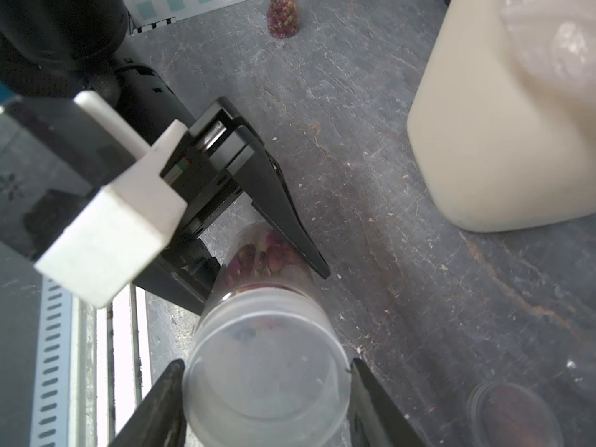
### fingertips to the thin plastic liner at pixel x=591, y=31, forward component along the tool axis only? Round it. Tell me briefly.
Close to 8 centimetres.

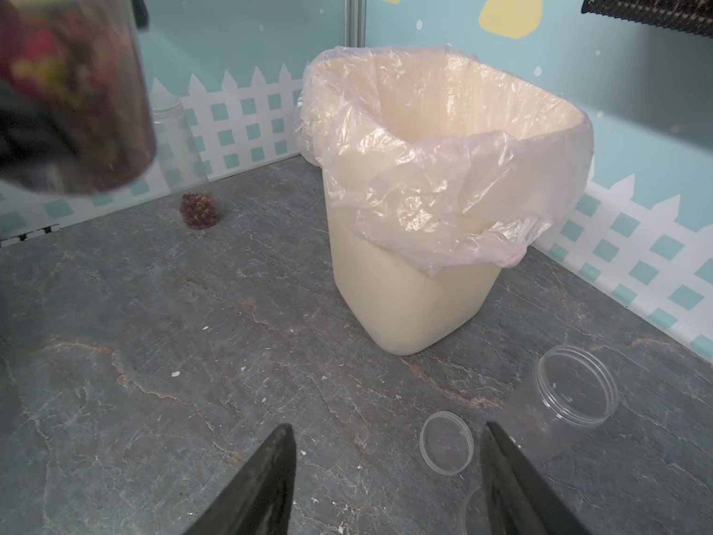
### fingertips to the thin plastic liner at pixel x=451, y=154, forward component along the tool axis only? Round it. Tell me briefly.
Close to 13 centimetres.

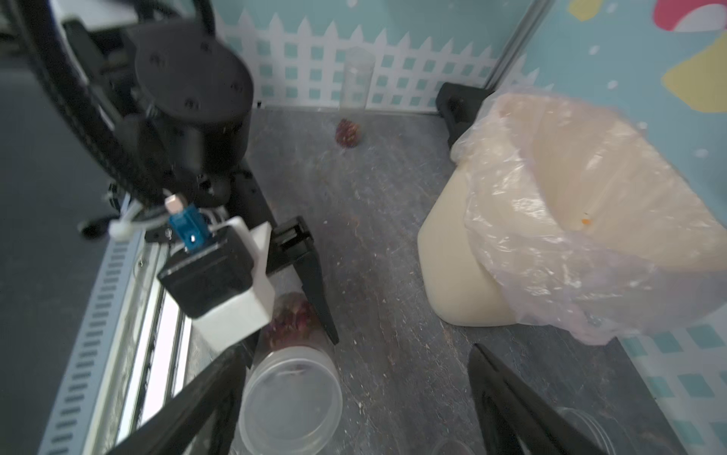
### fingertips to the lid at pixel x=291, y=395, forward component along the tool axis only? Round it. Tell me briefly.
Close to 2 centimetres.

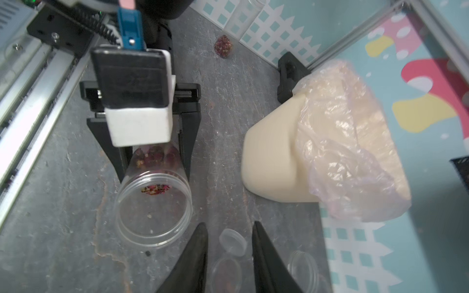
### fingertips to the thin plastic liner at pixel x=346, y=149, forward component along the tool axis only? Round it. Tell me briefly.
Close to 12 centimetres.

